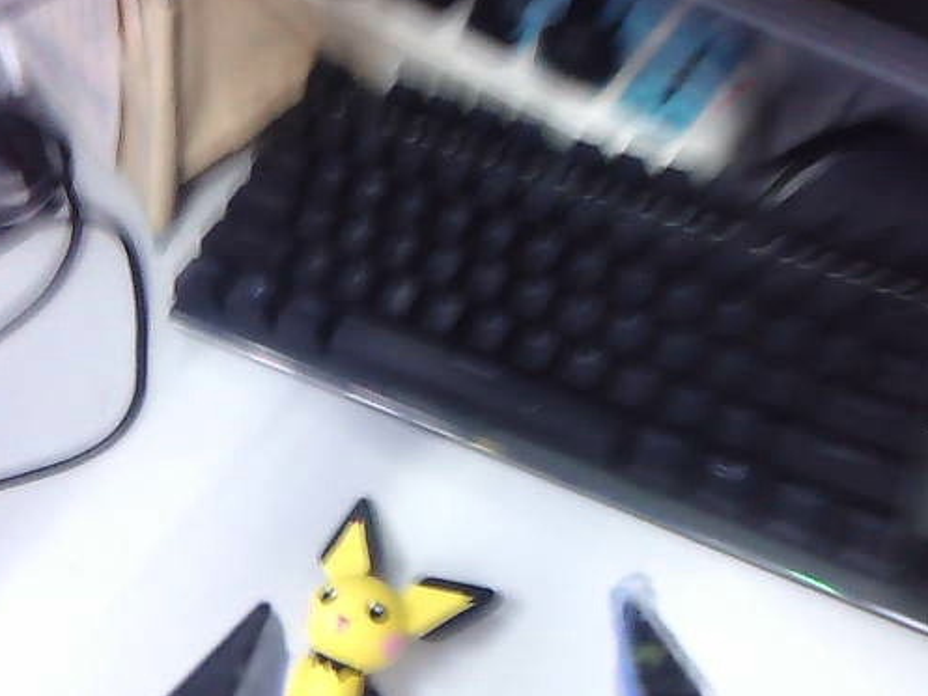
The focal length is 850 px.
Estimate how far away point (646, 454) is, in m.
0.298
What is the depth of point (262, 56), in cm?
35.6
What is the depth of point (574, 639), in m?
0.301
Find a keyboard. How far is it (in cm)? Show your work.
Position in the image: (639, 333)
Edge pixels: (636, 511), (765, 201)
Span in the image = sqrt((765 - 636)^2 + (511 - 201)^2) = 336 px
True span: about 12.9 cm
Depth = focal length * true span / span in the image = 850 * 12.9 / 336 = 32.6 cm
